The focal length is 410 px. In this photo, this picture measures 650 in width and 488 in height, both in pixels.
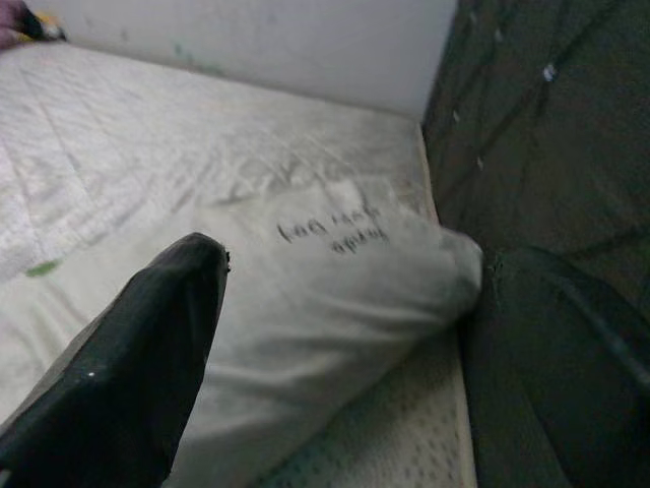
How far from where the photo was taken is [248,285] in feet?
1.368

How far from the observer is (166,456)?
72 millimetres

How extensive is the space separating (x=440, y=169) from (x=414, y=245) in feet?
1.571

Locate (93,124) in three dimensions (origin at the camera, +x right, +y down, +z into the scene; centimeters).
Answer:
(-55.7, -27.4, 99.3)

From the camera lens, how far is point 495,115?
0.661 meters

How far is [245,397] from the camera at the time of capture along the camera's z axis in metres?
0.355

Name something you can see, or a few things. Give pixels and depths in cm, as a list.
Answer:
- pillow (325, 295): 43.6 cm

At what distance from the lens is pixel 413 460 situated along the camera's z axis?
464 mm

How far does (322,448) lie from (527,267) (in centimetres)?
43.8

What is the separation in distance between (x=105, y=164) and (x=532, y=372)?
0.942m

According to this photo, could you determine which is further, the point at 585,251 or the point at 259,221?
the point at 259,221

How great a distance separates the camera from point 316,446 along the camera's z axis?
45.9 centimetres

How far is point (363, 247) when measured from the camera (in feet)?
1.634

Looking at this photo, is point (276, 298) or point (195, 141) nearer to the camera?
point (276, 298)

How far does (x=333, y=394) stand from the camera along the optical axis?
0.419 meters

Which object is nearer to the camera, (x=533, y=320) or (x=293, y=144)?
(x=533, y=320)

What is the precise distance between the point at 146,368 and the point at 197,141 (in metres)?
1.020

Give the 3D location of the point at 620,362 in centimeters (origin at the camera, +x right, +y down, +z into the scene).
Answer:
(4.4, 1.8, 6.2)
